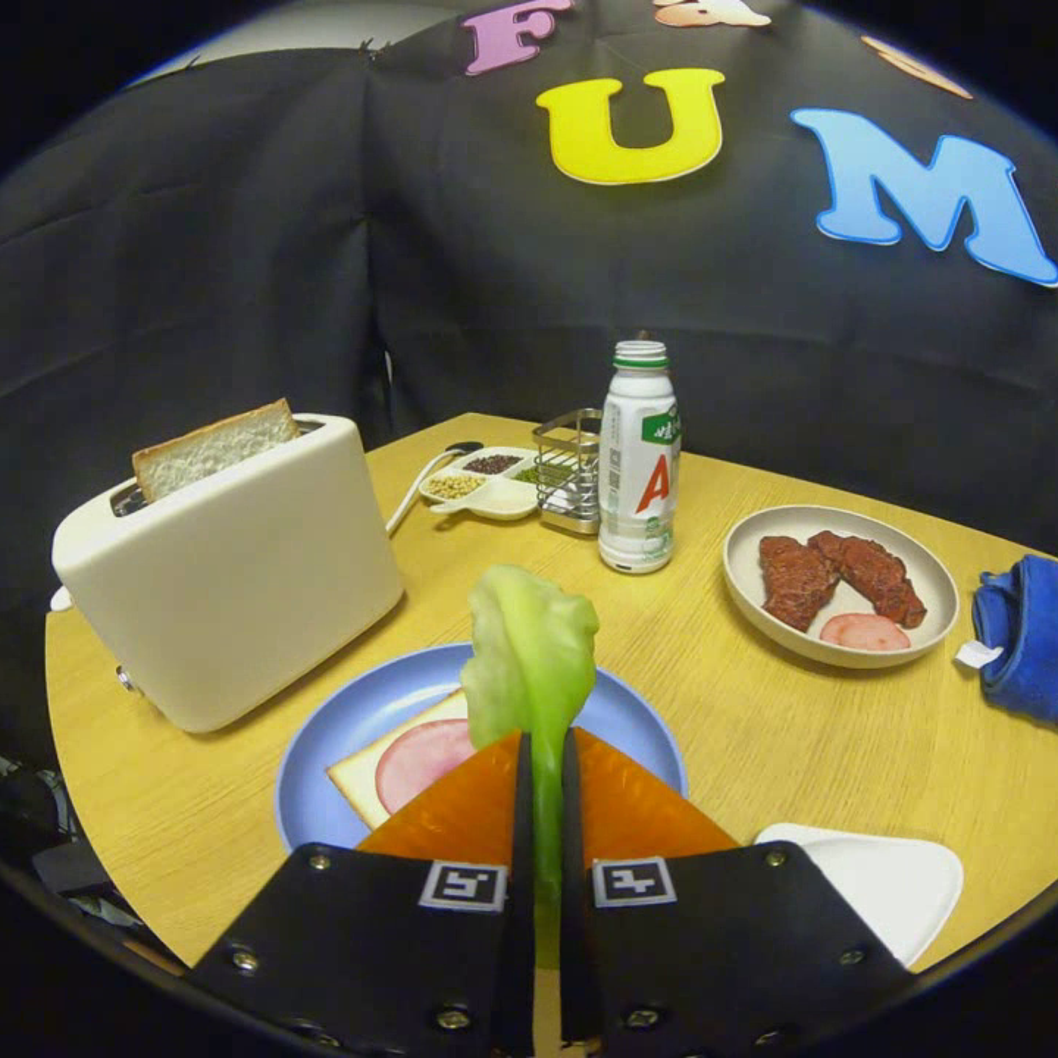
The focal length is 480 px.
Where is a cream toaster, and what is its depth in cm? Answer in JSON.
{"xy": [237, 581], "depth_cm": 24.5}
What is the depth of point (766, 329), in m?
0.502
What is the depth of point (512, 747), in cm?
13.0
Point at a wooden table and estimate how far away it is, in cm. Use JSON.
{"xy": [773, 735], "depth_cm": 24.6}
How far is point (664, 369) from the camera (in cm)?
31.7
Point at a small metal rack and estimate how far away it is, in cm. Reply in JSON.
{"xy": [569, 470], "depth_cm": 45.4}
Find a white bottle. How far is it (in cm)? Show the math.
Location: (638, 468)
Opposite edges: (599, 454), (678, 459)
Apparent size = sqrt((678 - 599)^2 + (459 - 454)^2) = 79 px
True size ≈ 5.9 cm
Depth = focal length * true size / apparent size = 480 * 5.9 / 79 = 35.8 cm
